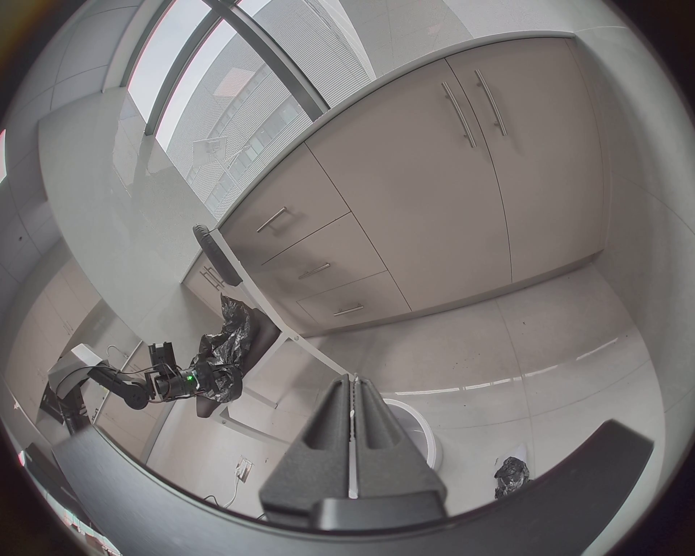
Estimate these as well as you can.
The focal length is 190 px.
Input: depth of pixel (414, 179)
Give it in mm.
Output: 401 millimetres
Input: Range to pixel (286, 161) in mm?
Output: 431 millimetres
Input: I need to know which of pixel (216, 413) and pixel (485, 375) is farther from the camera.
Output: Pixel (485, 375)
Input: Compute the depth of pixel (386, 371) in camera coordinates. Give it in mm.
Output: 686 millimetres
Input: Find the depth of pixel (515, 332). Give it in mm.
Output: 487 millimetres
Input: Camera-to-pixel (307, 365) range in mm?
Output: 960 millimetres
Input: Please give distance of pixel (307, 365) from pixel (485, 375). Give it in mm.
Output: 836 millimetres
